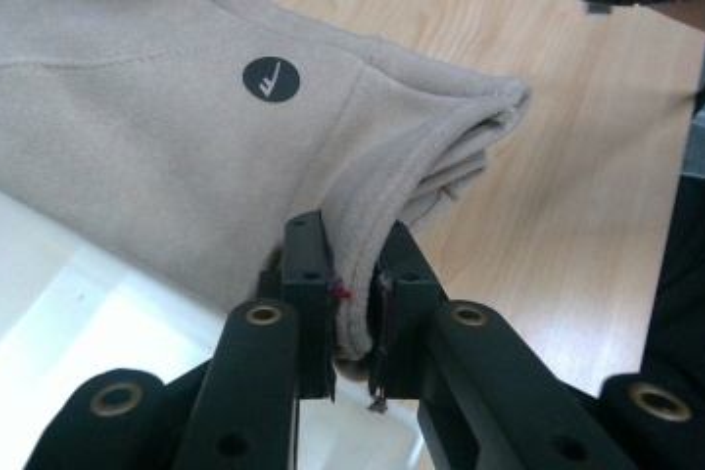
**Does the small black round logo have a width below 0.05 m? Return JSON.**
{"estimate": true}

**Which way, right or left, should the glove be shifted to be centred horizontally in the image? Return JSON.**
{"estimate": "right"}

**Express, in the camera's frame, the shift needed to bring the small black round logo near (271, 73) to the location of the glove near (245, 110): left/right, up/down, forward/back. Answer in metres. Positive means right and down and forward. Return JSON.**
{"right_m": -0.010, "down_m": 0.019, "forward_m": -0.007}

